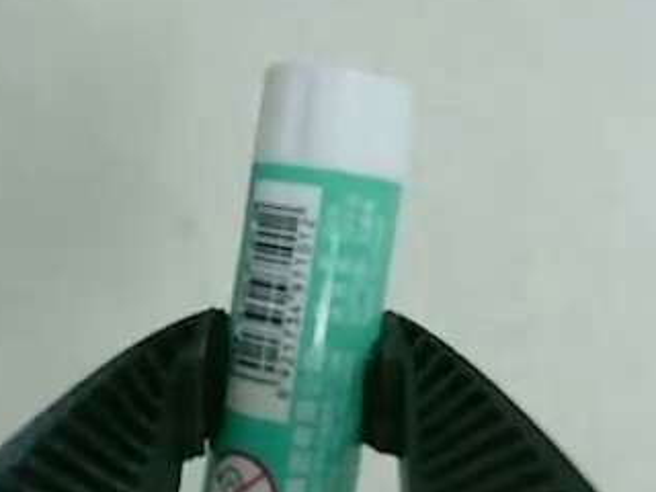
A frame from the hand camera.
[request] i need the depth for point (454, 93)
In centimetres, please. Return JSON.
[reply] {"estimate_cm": 26}
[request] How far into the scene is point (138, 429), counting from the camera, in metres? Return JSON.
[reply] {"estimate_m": 0.11}
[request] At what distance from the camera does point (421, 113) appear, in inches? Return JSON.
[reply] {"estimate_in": 10}
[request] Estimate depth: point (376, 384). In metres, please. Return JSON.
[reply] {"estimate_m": 0.13}
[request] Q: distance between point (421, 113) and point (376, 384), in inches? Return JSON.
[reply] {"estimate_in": 6}
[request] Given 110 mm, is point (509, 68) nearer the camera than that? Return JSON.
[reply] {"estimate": false}
